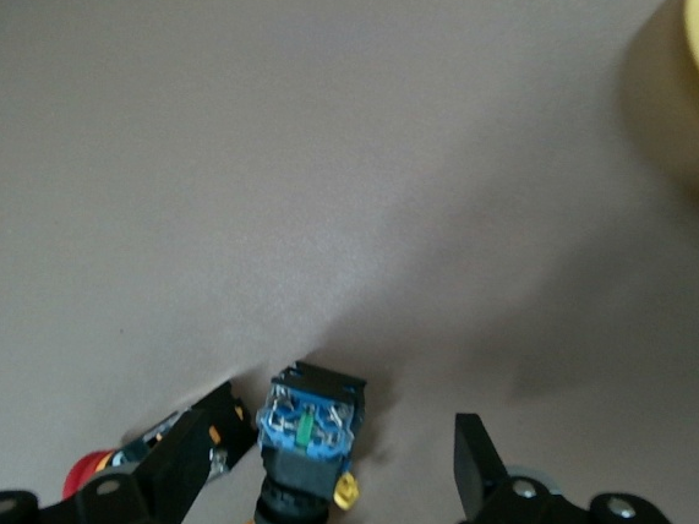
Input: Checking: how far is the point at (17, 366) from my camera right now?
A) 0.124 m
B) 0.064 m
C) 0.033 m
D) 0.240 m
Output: D
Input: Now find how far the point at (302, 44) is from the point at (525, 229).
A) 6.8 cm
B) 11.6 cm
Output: B
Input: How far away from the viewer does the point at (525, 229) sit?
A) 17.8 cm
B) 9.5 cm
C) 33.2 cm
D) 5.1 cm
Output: A
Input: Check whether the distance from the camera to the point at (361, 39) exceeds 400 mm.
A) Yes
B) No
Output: B
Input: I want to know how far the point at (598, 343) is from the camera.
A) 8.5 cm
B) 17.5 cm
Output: B
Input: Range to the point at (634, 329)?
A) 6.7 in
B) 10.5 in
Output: A
